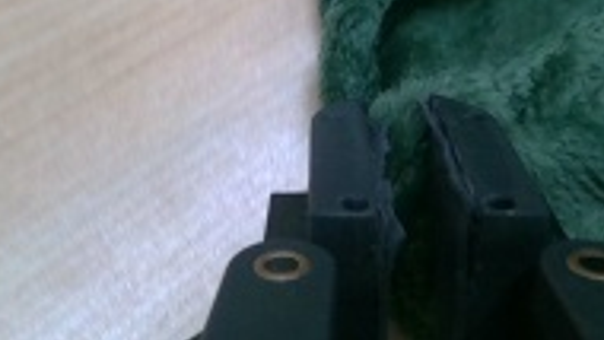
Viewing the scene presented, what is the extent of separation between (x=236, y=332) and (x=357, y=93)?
45 millimetres

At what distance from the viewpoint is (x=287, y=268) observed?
0.074 metres

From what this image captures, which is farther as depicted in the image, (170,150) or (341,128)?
(170,150)

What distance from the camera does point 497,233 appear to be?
7.4cm

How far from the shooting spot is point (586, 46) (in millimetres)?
101

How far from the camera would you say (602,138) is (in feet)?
0.324

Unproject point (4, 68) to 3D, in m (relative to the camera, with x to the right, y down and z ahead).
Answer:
(-0.052, -0.018, 0.122)

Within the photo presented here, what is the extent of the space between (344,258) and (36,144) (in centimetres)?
6.6

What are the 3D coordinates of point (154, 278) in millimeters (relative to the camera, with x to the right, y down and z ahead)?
(-24, 17, 115)

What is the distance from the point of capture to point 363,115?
9.5 centimetres

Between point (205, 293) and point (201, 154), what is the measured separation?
0.024 meters

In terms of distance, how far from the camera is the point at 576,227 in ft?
0.313

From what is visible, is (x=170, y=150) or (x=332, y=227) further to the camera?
(x=170, y=150)

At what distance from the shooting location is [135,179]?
119mm

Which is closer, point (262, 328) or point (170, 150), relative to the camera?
point (262, 328)

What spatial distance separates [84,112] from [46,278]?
0.093 feet

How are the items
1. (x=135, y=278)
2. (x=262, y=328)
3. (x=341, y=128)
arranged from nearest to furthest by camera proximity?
(x=262, y=328) < (x=341, y=128) < (x=135, y=278)

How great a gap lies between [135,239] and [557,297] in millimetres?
72

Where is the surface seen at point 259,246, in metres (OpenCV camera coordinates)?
(-0.005, 0.008, 0.076)

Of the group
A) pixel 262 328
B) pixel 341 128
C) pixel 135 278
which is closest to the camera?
pixel 262 328

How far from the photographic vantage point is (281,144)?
122 millimetres

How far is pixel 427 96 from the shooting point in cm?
9.6
